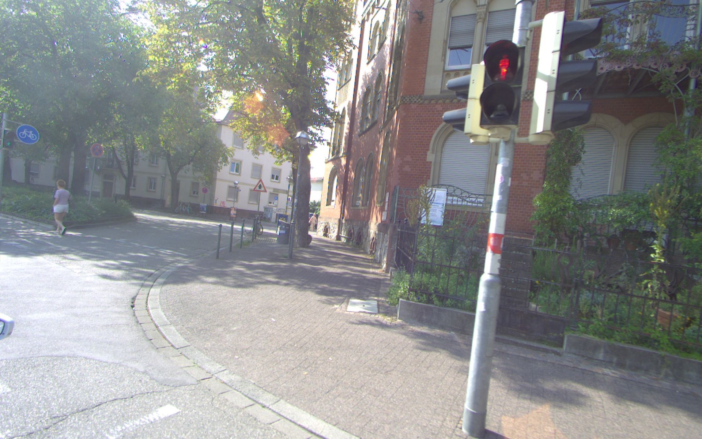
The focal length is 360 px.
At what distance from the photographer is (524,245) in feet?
15.9

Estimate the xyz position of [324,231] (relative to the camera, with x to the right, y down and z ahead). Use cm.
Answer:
(-194, 12, 2479)

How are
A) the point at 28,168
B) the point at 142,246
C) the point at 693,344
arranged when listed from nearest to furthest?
the point at 693,344 < the point at 142,246 < the point at 28,168

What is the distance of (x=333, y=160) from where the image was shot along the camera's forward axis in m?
24.6

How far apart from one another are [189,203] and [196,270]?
104 feet

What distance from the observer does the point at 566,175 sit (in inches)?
314

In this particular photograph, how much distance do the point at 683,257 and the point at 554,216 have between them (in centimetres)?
246

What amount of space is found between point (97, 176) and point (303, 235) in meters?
43.8

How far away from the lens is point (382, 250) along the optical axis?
11736 millimetres

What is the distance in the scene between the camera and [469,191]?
1086cm

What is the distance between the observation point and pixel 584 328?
474cm

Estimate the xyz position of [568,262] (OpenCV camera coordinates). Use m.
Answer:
(3.84, 0.57, 6.43)

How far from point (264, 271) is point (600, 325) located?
6.60 metres

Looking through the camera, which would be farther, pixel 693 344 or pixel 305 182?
pixel 305 182

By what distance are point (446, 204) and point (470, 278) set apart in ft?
7.96

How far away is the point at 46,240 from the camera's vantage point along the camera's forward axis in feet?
32.9

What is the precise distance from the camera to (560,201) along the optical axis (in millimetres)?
7737

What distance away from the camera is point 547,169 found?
26.9 feet

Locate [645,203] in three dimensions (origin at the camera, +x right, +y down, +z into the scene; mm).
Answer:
(5778, -481, 7105)

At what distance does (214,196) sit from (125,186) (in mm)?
13762

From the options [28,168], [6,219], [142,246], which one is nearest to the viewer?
[142,246]

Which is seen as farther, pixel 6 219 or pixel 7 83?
pixel 7 83

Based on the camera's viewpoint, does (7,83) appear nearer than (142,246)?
No
